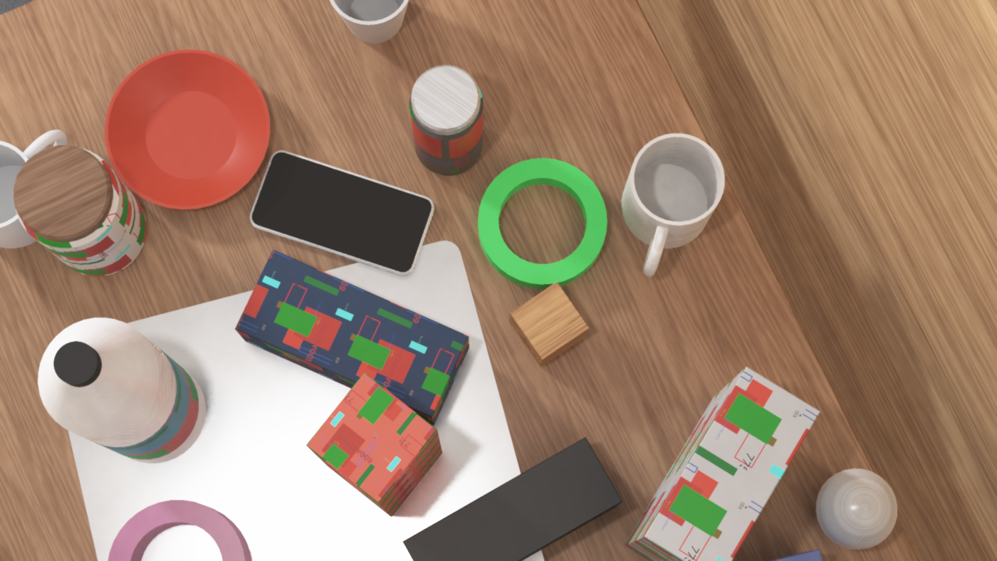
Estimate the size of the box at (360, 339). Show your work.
Physical size ~ 18.2 cm
Edge pixels: (252, 291), (453, 381)
Size in the image = sqrt((453 - 252)**2 + (381 - 291)**2) = 220 px
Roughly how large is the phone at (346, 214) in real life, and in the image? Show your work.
Physical size ~ 15.0 cm
Edge pixels: (260, 186), (423, 239)
Size in the image = sqrt((423 - 260)**2 + (239 - 186)**2) = 171 px
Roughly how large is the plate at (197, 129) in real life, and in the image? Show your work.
Physical size ~ 14.2 cm
Edge pixels: (105, 129), (269, 129)
Size in the image = 269 - 105 = 164 px
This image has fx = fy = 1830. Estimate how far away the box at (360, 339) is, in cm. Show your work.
Distance = focal length * physical size / size in the image = 1830 * 18.2 / 220 = 151.4 cm
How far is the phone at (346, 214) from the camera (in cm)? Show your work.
Distance = focal length * physical size / size in the image = 1830 * 15.0 / 171 = 160.5 cm
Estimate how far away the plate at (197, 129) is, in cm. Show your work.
Distance = focal length * physical size / size in the image = 1830 * 14.2 / 164 = 158.5 cm
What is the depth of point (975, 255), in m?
1.329
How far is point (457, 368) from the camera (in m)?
1.542
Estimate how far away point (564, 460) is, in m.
1.486
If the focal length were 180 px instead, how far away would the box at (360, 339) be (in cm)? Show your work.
Distance = focal length * physical size / size in the image = 180 * 18.2 / 220 = 14.9 cm
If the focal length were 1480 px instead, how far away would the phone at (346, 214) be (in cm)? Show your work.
Distance = focal length * physical size / size in the image = 1480 * 15.0 / 171 = 129.8 cm
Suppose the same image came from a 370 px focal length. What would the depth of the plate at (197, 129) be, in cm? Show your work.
Distance = focal length * physical size / size in the image = 370 * 14.2 / 164 = 32.0 cm
